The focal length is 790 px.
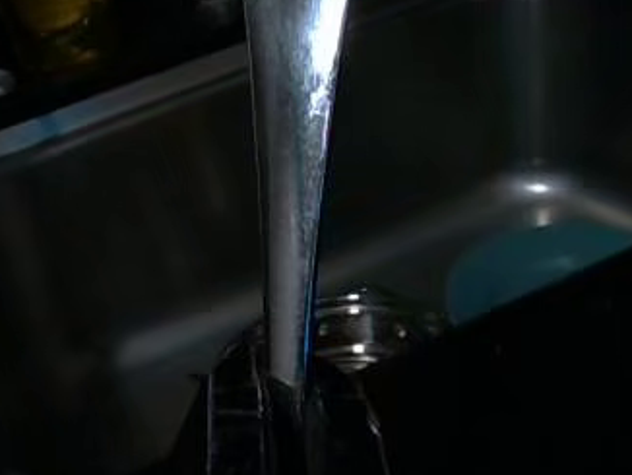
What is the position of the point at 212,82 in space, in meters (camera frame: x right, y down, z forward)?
(-0.075, -0.111, 0.560)

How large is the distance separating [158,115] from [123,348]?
0.177m

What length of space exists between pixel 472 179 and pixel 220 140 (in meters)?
0.224

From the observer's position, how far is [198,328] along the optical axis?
60.3 cm

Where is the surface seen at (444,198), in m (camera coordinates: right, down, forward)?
(0.105, -0.032, 0.668)

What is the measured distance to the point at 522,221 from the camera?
65.2 cm

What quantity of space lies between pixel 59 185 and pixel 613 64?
40.9cm

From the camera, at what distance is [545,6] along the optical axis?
0.620m

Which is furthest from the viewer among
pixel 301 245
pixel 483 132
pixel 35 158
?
pixel 483 132

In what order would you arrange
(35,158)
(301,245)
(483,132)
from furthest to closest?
(483,132), (35,158), (301,245)

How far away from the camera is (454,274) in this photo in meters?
0.550

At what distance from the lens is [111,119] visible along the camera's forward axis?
536 mm

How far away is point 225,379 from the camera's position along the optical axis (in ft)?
0.307

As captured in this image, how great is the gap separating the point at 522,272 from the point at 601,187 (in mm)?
129

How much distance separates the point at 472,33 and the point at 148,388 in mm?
367

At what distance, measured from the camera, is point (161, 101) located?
0.548 m

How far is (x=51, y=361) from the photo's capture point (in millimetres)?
520

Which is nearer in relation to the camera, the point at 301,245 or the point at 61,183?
the point at 301,245

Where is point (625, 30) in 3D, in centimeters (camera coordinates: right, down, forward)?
(21.5, -14.5, 58.6)

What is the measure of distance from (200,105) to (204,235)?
9.8 cm

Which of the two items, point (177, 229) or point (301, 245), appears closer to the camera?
point (301, 245)

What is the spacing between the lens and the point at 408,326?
0.510 metres
